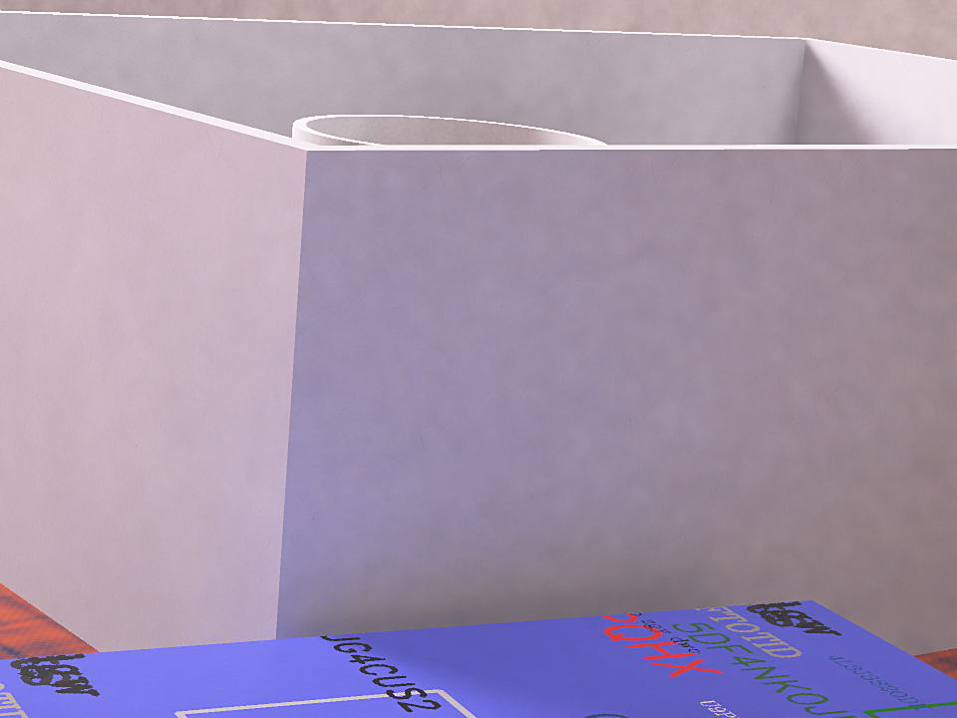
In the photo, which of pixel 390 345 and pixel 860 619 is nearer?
pixel 390 345

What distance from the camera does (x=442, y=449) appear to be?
46.5 cm

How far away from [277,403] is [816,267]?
0.435 feet

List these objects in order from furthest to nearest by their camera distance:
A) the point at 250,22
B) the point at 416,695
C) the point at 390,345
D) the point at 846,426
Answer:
the point at 250,22 → the point at 846,426 → the point at 390,345 → the point at 416,695

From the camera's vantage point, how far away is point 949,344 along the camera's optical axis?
0.54 metres

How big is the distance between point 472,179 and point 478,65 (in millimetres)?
359

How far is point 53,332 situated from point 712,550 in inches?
6.03

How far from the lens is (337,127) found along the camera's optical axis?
606 mm

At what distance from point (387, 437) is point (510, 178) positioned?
0.06 meters

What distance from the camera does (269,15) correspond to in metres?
4.19

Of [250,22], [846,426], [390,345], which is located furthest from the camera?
[250,22]

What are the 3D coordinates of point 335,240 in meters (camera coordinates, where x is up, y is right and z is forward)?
(0.022, -0.027, 0.441)

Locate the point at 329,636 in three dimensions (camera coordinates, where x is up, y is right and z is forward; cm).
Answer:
(-5.2, -2.8, 44.4)

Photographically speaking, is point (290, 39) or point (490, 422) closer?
point (490, 422)

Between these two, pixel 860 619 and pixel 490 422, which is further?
pixel 860 619

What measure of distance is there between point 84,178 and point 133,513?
0.07m

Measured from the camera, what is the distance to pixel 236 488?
0.46 m

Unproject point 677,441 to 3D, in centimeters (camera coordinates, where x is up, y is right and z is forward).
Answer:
(-1.7, 4.2, 50.0)

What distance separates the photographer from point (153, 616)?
19.43 inches

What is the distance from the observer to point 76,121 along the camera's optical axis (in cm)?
51.1

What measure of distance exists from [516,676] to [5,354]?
176 millimetres

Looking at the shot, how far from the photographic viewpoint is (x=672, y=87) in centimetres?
85.9

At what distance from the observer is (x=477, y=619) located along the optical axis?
1.572 ft
